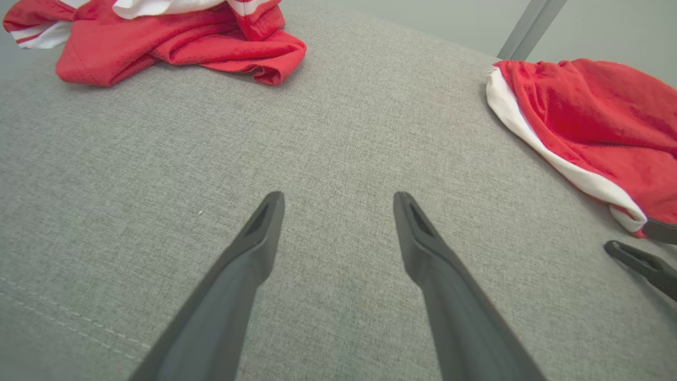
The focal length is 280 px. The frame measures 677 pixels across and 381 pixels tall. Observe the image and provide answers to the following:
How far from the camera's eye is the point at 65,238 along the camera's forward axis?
13.0 centimetres

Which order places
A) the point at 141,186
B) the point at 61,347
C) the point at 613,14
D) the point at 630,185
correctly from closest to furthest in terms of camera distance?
the point at 61,347, the point at 141,186, the point at 630,185, the point at 613,14

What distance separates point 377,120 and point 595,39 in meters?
0.72

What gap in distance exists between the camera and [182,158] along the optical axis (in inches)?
6.44

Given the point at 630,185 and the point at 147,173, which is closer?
the point at 147,173

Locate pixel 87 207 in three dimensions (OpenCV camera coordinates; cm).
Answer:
(-13.5, 0.9, 13.9)

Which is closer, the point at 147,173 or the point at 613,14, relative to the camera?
the point at 147,173

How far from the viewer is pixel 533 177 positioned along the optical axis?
0.21 m

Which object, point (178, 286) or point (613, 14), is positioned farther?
point (613, 14)

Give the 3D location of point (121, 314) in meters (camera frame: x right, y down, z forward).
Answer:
(-0.101, 0.058, 0.121)

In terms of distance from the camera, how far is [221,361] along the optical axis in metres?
0.06

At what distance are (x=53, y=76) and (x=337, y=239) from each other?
9.71 inches

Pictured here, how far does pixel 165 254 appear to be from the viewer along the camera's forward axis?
0.444 feet

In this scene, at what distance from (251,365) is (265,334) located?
0.046 ft

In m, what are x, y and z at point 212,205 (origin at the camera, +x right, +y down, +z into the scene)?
(-0.071, 0.008, 0.152)

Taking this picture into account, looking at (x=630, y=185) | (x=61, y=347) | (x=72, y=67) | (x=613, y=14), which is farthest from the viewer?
(x=613, y=14)

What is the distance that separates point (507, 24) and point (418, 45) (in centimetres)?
44.6

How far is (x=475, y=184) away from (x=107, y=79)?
269 millimetres

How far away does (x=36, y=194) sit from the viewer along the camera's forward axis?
0.450ft

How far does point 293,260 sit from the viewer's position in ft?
0.48

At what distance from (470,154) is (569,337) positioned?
0.13 m

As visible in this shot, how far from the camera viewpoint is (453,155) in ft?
0.68

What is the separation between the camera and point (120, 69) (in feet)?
0.60
